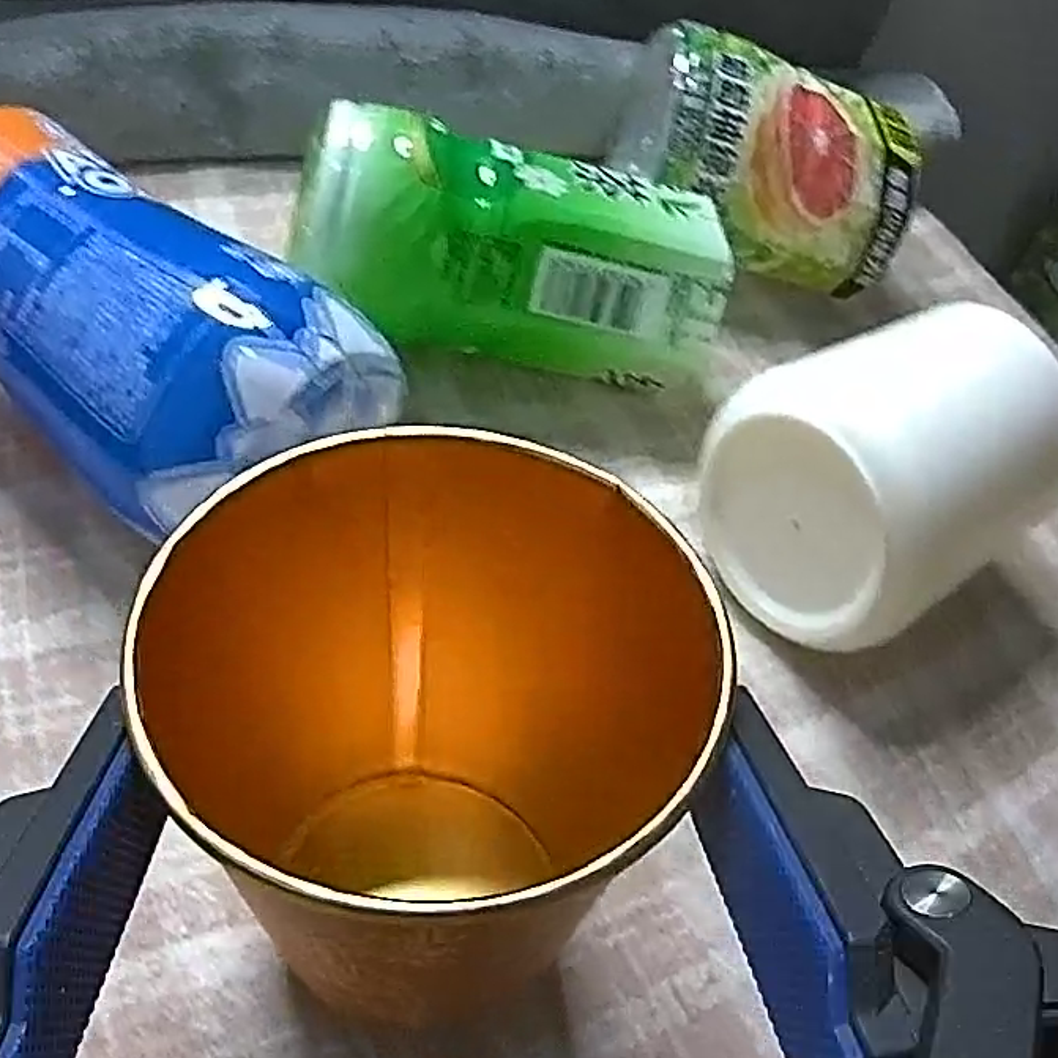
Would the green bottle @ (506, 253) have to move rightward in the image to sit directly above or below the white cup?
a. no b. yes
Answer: b. yes
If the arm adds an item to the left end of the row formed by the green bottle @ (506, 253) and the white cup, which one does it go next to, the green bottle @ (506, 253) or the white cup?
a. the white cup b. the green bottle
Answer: b. the green bottle
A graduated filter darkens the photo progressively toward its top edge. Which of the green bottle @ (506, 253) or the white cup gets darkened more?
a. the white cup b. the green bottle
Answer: b. the green bottle
